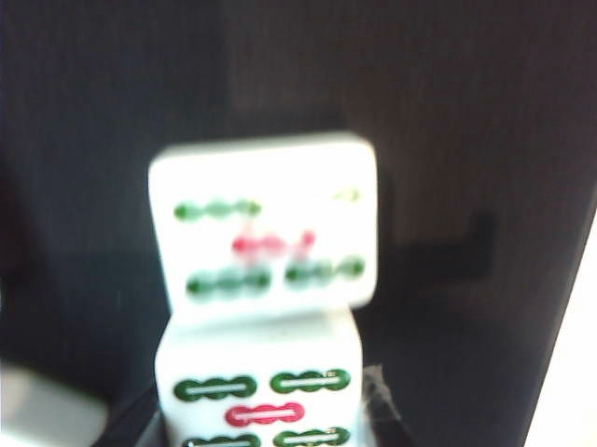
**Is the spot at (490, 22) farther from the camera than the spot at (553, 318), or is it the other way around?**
the spot at (553, 318)

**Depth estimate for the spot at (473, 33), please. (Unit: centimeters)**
10.5 cm

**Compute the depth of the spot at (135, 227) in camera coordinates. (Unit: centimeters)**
10.8 cm

